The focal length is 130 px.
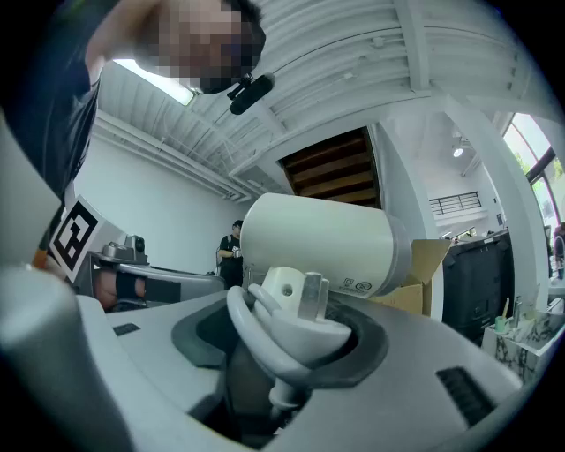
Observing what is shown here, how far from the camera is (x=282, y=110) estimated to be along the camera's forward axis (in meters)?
1.28

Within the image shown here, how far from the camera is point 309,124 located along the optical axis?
123.1 centimetres

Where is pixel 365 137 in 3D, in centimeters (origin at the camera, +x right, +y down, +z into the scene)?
(101.2, -106.1, 130.0)

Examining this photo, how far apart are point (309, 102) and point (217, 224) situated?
2371 mm

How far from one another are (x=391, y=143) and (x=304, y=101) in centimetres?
101.8

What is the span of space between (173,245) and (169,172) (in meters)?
1.18

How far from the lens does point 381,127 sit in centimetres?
102.7

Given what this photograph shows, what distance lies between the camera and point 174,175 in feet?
5.81

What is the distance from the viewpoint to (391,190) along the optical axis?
138.8cm

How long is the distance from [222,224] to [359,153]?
8.469 feet

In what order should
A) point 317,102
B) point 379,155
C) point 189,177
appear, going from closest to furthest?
1. point 317,102
2. point 379,155
3. point 189,177

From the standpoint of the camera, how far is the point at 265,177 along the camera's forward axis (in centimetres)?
246.9

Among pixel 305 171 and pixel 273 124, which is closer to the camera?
pixel 273 124

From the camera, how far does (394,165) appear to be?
106.1 centimetres

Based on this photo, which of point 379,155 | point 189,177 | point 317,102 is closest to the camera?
point 317,102

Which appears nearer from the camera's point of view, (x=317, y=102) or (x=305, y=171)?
(x=317, y=102)

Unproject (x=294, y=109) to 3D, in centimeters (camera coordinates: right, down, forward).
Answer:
(14.7, -133.3, 127.0)

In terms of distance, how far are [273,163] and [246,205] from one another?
1.47 meters

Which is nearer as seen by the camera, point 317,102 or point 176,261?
point 317,102

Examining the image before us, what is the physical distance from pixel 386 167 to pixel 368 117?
661 millimetres

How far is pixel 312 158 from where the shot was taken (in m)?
1.73

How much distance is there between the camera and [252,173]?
2.33 meters

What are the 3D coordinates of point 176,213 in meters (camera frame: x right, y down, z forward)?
(-1.653, -0.176, 1.769)
